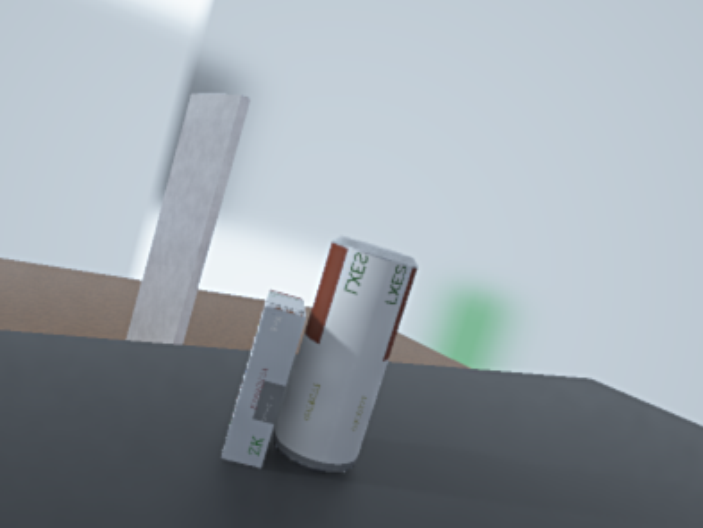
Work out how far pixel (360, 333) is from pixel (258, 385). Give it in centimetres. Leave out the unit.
6.2

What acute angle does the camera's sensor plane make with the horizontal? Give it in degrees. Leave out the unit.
86

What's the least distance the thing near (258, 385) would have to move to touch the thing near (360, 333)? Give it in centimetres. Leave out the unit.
0.5

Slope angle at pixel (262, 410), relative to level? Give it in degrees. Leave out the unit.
90

